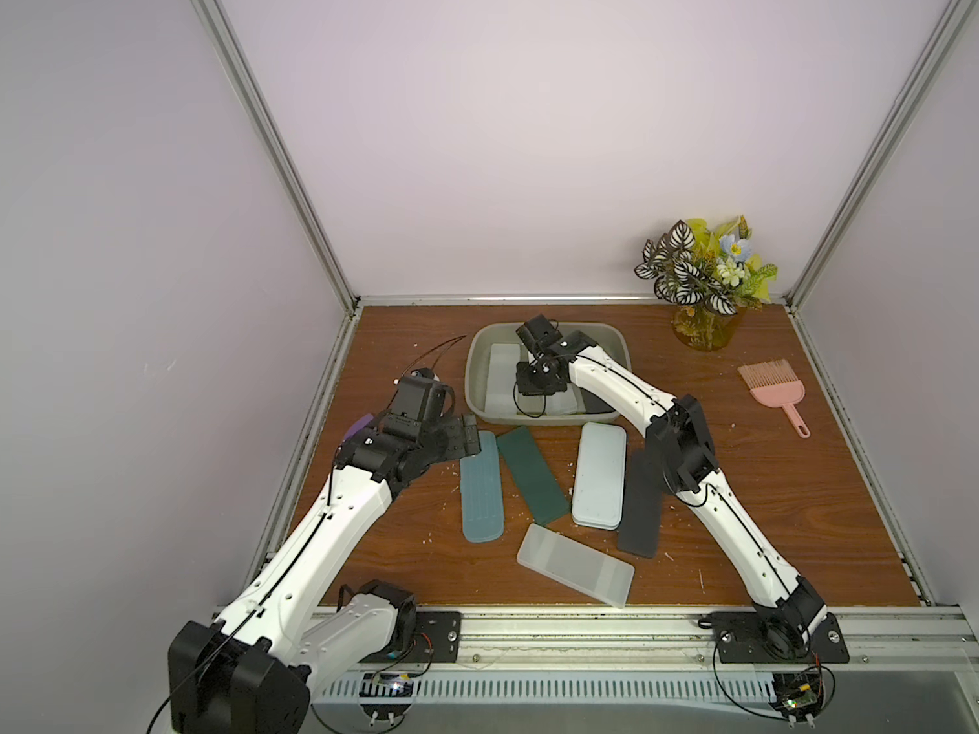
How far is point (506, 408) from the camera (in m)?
1.006
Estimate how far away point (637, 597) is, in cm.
79.3
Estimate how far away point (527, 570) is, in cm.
81.1
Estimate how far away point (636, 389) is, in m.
0.705
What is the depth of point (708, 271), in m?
0.946
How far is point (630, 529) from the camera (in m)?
0.856
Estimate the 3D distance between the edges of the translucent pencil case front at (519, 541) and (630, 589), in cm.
20.3
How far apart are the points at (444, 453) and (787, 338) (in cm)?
90.5
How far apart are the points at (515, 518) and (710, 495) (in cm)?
37.3
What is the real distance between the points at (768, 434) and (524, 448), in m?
0.515
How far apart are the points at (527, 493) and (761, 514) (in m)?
0.445
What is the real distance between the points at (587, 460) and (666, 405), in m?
0.297
